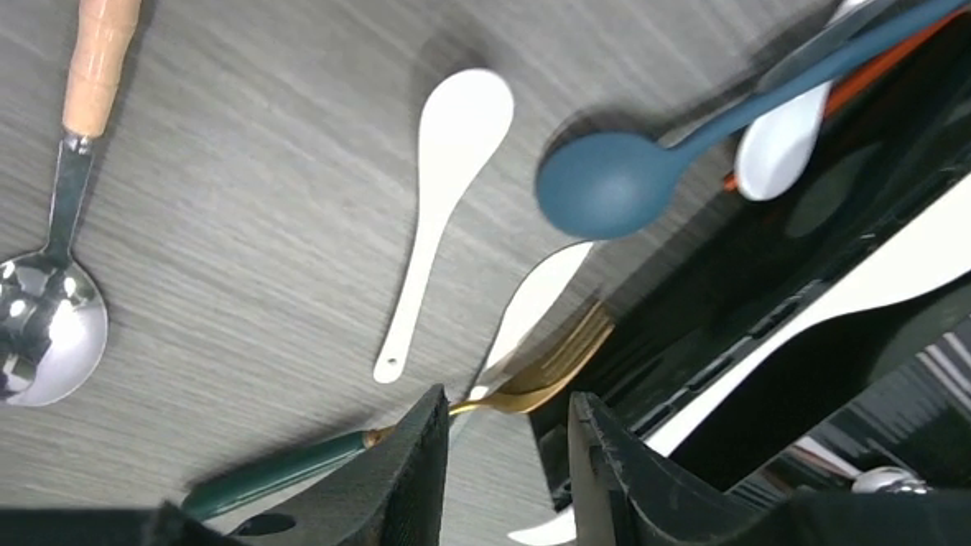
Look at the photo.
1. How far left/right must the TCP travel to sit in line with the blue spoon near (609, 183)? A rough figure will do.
right: 3 centimeters
